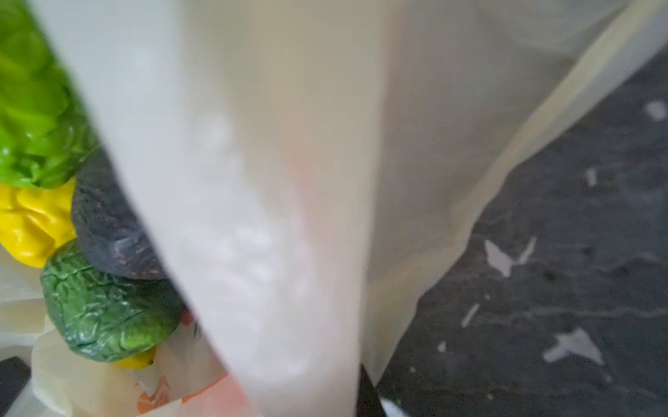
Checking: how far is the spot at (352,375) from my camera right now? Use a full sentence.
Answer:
From the look of it, the spot at (352,375) is 3.2 in from the camera.
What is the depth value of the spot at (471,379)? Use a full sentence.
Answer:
From the viewpoint of this photo, the spot at (471,379) is 3.2 in away.
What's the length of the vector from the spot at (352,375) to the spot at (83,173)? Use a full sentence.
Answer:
The Euclidean distance from the spot at (352,375) to the spot at (83,173) measures 4.8 in.
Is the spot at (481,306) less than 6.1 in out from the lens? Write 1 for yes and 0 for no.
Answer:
1
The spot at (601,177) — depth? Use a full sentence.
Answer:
The scene depth at the spot at (601,177) is 2.6 in.
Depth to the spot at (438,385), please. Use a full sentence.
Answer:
The camera is separated from the spot at (438,385) by 3.4 in.
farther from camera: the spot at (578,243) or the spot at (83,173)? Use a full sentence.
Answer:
Looking at the spot at (578,243) and the spot at (83,173), the one further back is the spot at (83,173).
